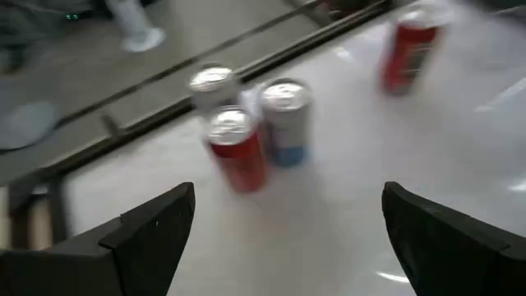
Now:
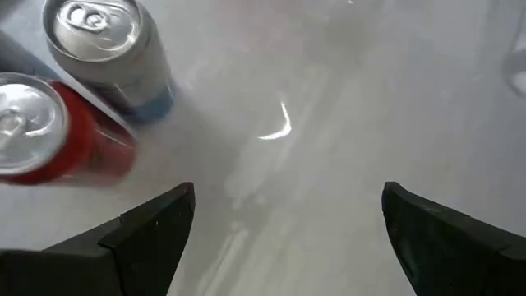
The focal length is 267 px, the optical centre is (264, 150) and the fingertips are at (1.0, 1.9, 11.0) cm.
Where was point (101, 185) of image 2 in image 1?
[237, 190]
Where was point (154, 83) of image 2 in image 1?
[299, 136]
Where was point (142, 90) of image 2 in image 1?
[290, 136]
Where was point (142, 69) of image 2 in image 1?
[297, 121]
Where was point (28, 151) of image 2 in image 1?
[229, 138]
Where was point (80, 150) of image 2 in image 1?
[247, 149]
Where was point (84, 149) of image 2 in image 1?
[248, 150]
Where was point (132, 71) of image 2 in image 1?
[291, 121]
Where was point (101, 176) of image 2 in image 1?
[243, 178]
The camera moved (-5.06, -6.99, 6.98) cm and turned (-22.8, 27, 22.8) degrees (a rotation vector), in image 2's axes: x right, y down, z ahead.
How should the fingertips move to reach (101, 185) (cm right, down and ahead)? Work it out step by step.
Match in image 1: (237, 190)
Lens distortion: small
With the camera's turn undone = (237, 190) rotated by (22.8, -27, -22.8) degrees = (92, 118)
Parallax in y = 118 − 185 = -67 px
Pixels from centre = 118 − 150 = -32 px
Depth = (focal length × move down − pixels from centre × move ahead) / parallax = (267 × (-6.99) − (-32) × 6.98) / (-67) = (-1866.33 − (-223.36)) / (-67) = -1642.97 / (-67) = 24.5 cm
Right of the camera ≈ -15.1 cm
Down from the camera ≈ 3.3 cm
From the fingertips = (right, down, depth) − fingertips = (-15.1, 3.3, 24.5) − (1.0, 1.9, 11.0) = (-16.1, 1.4, 13.5) cm
Would closing now pinch that exact spot? no
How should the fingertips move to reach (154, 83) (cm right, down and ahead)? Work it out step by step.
Match in image 1: (299, 136)
Lens distortion: small
With the camera's turn undone = (299, 136) rotated by (22.8, -27, -22.8) degrees = (133, 30)
Parallax in y = 30 − 83 = -53 px
Pixels from centre = 30 − 150 = -120 px
Depth = (focal length × move down − pixels from centre × move ahead) / parallax = (267 × (-6.99) − (-120) × 6.98) / (-53) = (-1866.33 − (-837.6)) / (-53) = -1028.73 / (-53) = 19.4 cm
Right of the camera = (x − centre x) × depth / focal length = (154 − 264) × 19.4 / 267 = -8.0 cm
Down from the camera = (y − centre y) × depth / focal length = (83 − 150) × 19.4 / 267 = -4.9 cm
From the fingertips = (right, down, depth) − fingertips = (-8.0, -4.9, 19.4) − (1.0, 1.9, 11.0) = (-9.0, -6.8, 8.4) cm
Would closing now pinch that exact spot? no
